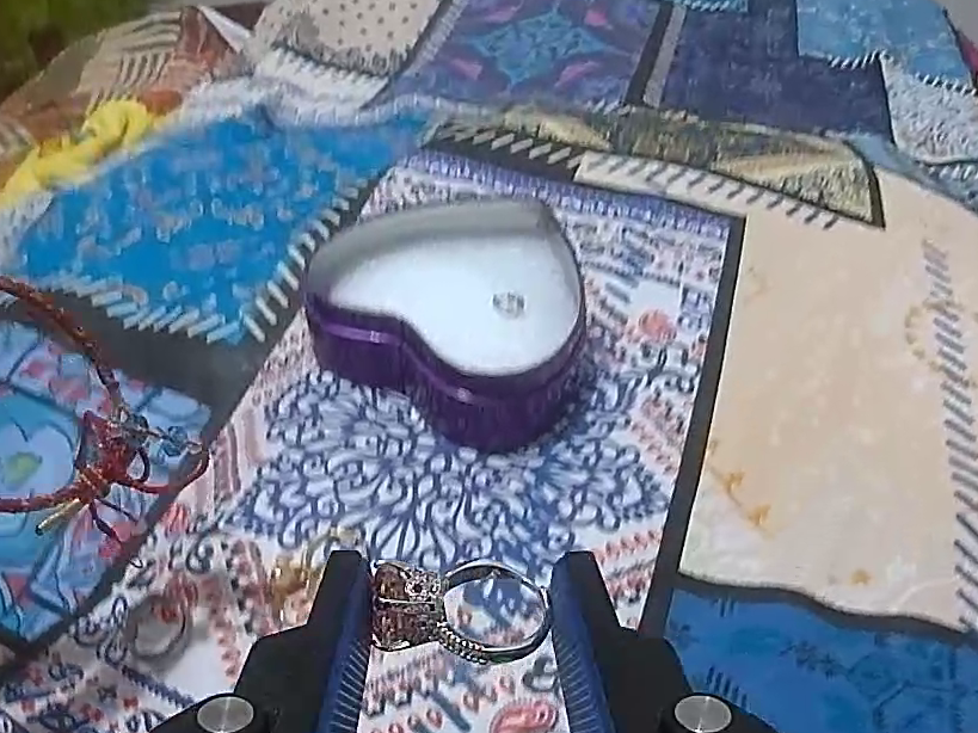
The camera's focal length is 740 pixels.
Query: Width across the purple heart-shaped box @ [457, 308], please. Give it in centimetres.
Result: ~9.3 cm
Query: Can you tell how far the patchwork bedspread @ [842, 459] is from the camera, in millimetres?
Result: ~228 mm
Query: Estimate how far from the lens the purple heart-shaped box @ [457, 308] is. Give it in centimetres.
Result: ~25.0 cm
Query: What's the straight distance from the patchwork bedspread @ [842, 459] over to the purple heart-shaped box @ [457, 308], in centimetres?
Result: ~14.3 cm
